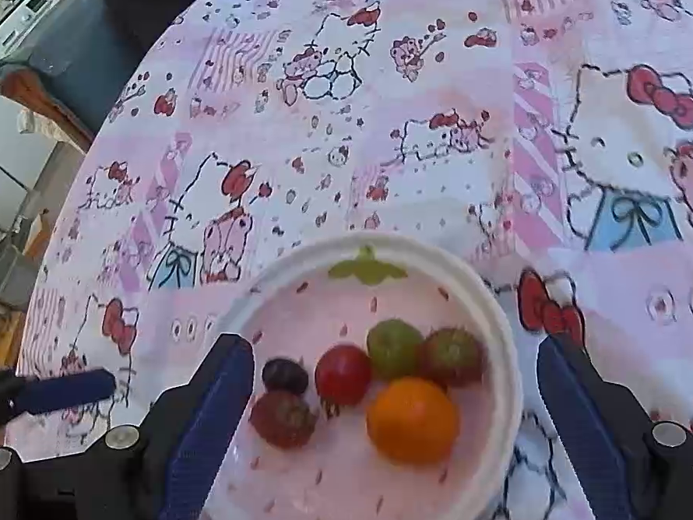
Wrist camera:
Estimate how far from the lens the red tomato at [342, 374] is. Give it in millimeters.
240 mm
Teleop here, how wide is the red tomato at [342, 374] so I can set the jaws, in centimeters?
2.9 cm
